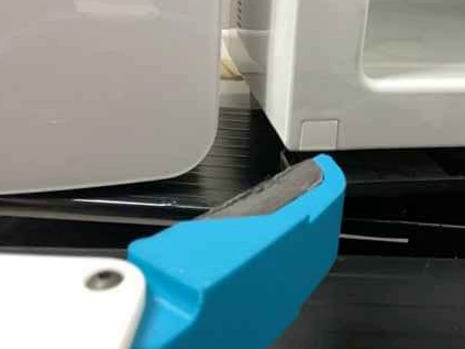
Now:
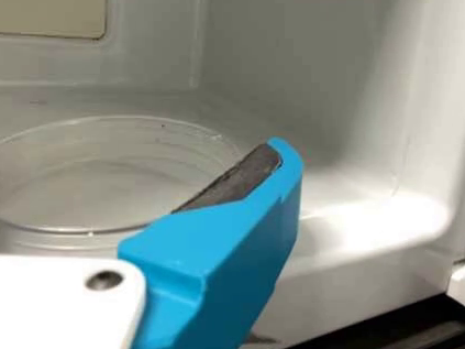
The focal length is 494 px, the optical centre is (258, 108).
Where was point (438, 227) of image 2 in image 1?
out of view
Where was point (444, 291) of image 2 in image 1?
out of view
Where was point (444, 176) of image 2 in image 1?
out of view
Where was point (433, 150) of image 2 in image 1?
out of view
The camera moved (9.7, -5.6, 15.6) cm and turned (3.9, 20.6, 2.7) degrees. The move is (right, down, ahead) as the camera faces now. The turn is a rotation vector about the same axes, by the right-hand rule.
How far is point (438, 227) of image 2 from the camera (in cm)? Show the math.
Same point in image 1: out of view, so can't triangulate
Depth ≈ 20.9 cm
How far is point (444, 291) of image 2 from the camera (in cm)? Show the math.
Same point in image 1: out of view, so can't triangulate
Depth ≈ 22.1 cm
